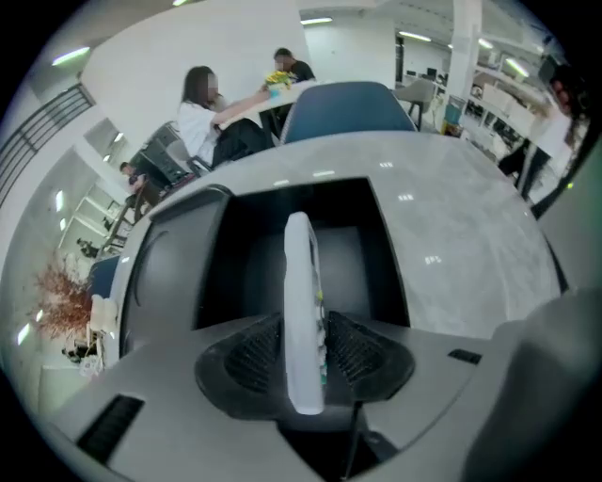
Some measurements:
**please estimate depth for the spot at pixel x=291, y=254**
Approximately 3.8 in

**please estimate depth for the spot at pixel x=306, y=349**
Approximately 2.8 in

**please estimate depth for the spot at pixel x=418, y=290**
Approximately 4.1 in

